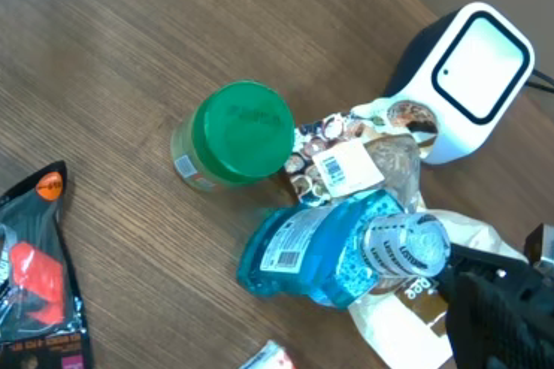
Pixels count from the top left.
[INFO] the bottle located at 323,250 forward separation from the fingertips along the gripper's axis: 150 millimeters
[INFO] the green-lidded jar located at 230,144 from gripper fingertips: 217 millimeters
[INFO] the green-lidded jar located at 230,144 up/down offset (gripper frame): 72 millimeters down
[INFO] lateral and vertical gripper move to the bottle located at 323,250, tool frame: 68 millimeters to the right, then 112 millimeters down
